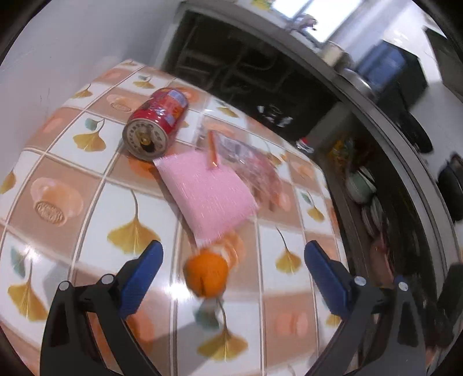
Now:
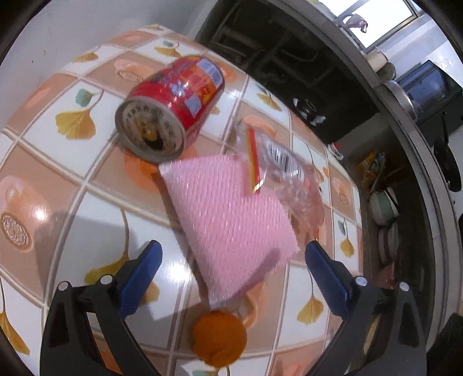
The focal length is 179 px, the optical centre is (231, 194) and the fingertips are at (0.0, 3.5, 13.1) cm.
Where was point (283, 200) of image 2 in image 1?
[240, 174]
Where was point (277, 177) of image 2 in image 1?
[233, 158]
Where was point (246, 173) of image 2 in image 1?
[208, 158]
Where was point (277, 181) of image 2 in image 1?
[233, 161]
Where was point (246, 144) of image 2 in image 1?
[208, 141]
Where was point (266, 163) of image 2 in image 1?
[222, 149]
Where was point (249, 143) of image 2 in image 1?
[209, 139]
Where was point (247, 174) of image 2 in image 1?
[209, 158]
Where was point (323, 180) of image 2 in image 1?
[281, 163]
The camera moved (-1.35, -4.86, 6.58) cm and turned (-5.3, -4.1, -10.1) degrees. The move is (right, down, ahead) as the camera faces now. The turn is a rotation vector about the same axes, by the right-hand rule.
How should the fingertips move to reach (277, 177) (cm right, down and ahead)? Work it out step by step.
In image 1: (233, 158)
Lens distortion: small
Without the rotation = (233, 158) rotated by (5.3, 4.1, 10.1) degrees = (254, 142)
Disparity in y = 142 - 177 = -35 px
Pixels from centre = 142 - 194 = -52 px
Depth = (focal length * move down - pixels from centre * move ahead) / disparity = (179 * (-4.86) - (-52) * 6.58) / (-35) = (-869.94 - (-342.16)) / (-35) = -527.78 / (-35) = 15.1 cm
Right of the camera = (x - centre x) * depth / focal length = (277 - 231) * 15.1 / 179 = 3.9 cm
Down from the camera = (y - centre y) * depth / focal length = (177 - 194) * 15.1 / 179 = -1.4 cm
Offset = (right, down, depth) - fingertips = (3.9, -1.4, 15.1) - (0.0, 3.5, 13.1) = (3.9, -4.9, 2.0) cm
Would the fingertips close on that exact spot? no
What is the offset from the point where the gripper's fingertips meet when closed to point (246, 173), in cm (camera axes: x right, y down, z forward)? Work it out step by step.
In image 1: (208, 158)
Lens distortion: small
Without the rotation = (208, 158) rotated by (5.3, 4.1, 10.1) degrees = (229, 138)
Disparity in y = 138 - 173 = -35 px
Pixels from centre = 138 - 194 = -56 px
Depth = (focal length * move down - pixels from centre * move ahead) / disparity = (179 * (-4.86) - (-56) * 6.58) / (-35) = (-869.94 - (-368.48)) / (-35) = -501.46 / (-35) = 14.3 cm
Right of the camera = (x - centre x) * depth / focal length = (246 - 231) * 14.3 / 179 = 1.2 cm
Down from the camera = (y - centre y) * depth / focal length = (173 - 194) * 14.3 / 179 = -1.7 cm
Offset = (right, down, depth) - fingertips = (1.2, -1.7, 14.3) - (0.0, 3.5, 13.1) = (1.2, -5.2, 1.2) cm
Would the fingertips close on that exact spot? no
